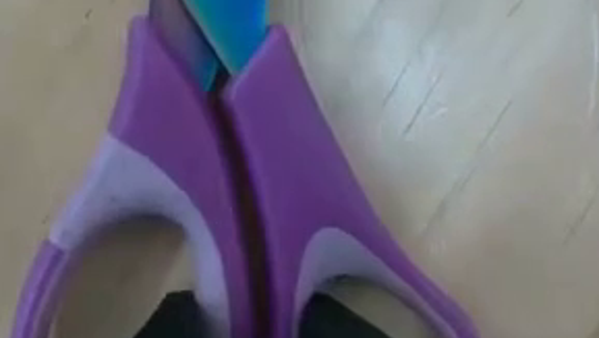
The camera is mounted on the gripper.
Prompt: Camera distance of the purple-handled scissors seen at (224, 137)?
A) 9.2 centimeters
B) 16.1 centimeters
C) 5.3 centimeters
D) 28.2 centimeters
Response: A

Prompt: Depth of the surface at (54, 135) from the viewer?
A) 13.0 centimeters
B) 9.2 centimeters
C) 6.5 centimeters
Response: B

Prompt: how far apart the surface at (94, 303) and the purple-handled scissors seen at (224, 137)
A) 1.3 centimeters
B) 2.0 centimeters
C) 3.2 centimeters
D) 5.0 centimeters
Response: C

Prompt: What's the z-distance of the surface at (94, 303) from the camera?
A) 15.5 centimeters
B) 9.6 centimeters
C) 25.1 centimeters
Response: B

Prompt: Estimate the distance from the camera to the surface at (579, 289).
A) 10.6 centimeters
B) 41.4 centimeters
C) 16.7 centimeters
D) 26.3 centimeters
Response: A

